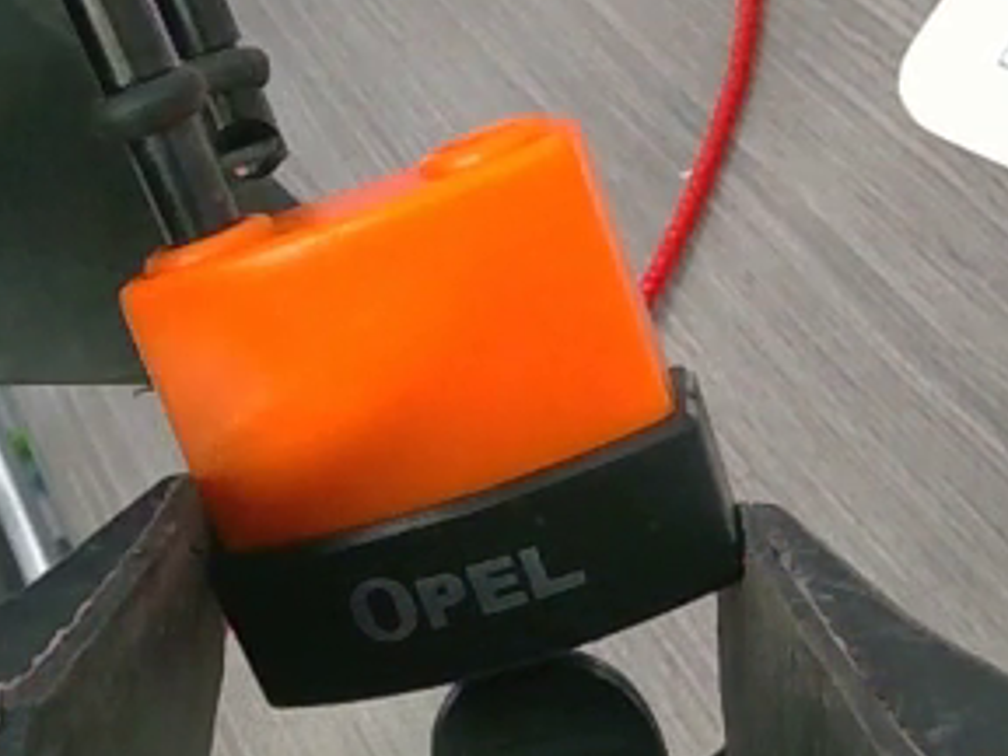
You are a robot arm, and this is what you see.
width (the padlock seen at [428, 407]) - 41 mm
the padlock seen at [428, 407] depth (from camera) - 128 mm
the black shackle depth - 132 mm
